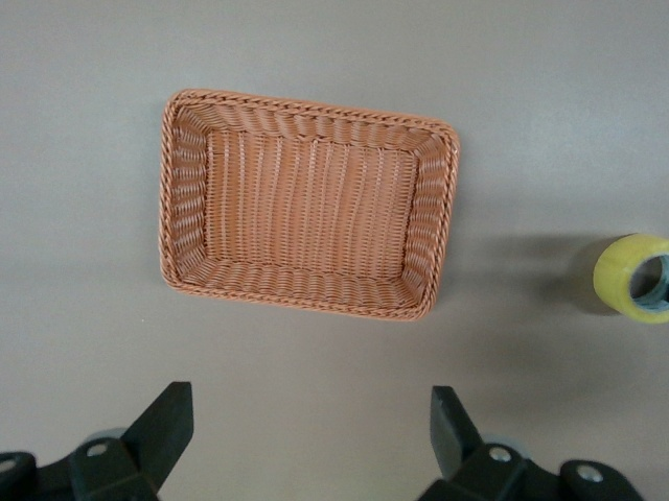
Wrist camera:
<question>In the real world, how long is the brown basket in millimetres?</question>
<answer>Roughly 346 mm.</answer>
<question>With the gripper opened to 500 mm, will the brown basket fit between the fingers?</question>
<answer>Yep</answer>
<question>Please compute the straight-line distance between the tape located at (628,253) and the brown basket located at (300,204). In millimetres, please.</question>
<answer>~420 mm</answer>
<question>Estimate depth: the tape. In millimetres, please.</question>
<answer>The depth is 503 mm.</answer>
